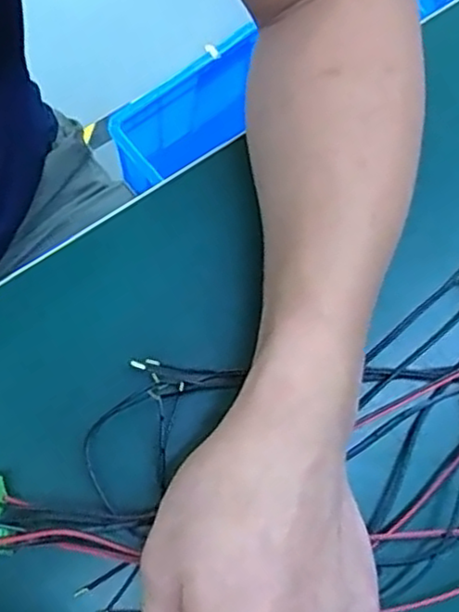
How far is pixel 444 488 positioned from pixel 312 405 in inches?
4.33

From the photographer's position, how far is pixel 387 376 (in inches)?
13.38

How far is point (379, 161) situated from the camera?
301 millimetres

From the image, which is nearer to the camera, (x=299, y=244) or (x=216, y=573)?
(x=216, y=573)

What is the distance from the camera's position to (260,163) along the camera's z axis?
336 mm

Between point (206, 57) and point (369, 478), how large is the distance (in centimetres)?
83.2

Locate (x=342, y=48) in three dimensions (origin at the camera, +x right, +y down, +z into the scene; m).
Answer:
(0.052, -0.118, 0.310)

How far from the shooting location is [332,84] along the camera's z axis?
0.307 metres

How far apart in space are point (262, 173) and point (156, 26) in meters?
0.773

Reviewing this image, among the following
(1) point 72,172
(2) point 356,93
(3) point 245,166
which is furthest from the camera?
(1) point 72,172

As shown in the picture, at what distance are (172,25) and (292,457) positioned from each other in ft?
2.920

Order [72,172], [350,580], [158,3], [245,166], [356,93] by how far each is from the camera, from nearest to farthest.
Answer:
[350,580]
[356,93]
[245,166]
[72,172]
[158,3]

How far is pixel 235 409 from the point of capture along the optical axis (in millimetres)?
267

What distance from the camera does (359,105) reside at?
301mm

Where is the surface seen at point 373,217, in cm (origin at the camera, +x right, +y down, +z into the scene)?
(6.2, -3.8, 29.3)

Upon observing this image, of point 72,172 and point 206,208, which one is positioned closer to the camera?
point 206,208

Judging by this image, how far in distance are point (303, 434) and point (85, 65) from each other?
90.2 cm

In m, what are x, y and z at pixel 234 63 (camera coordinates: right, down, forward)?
(0.007, -0.378, 1.048)

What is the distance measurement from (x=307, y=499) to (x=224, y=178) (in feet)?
0.567

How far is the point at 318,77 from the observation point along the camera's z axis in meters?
0.312

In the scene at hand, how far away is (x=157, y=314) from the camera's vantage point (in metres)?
0.363

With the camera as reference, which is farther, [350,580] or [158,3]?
[158,3]

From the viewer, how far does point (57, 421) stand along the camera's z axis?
0.366m
